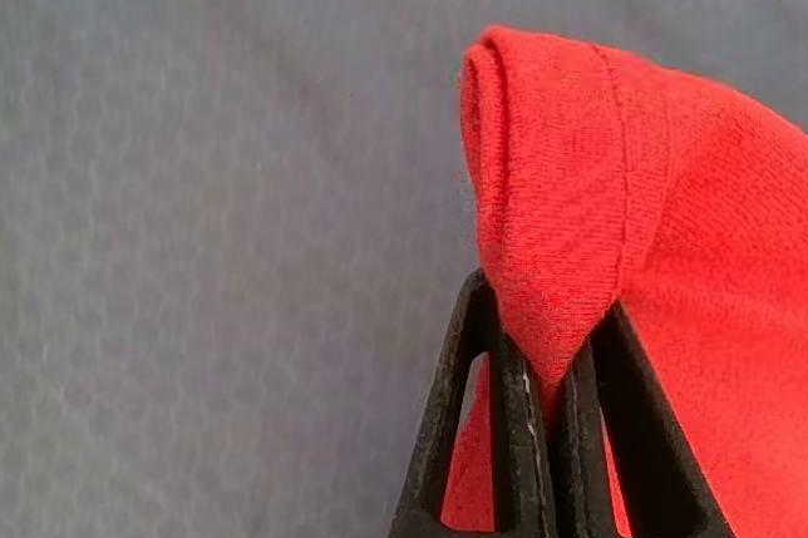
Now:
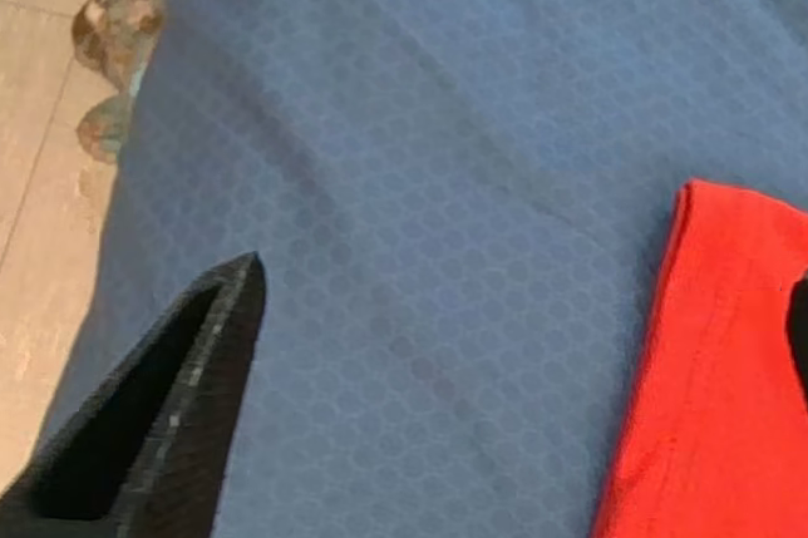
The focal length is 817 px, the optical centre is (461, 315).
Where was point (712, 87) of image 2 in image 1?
out of view
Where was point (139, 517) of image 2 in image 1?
on the gripper
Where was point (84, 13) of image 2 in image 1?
out of view
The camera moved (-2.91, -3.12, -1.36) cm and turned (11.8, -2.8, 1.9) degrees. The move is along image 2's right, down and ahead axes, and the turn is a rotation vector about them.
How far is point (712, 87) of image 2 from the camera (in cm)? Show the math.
Same point in image 1: out of view, so can't triangulate
Estimated depth ≈ 26.3 cm
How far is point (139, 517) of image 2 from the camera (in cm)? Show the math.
Same point in image 1: it moves with the camera, so can't triangulate
Estimated depth ≈ 7.5 cm
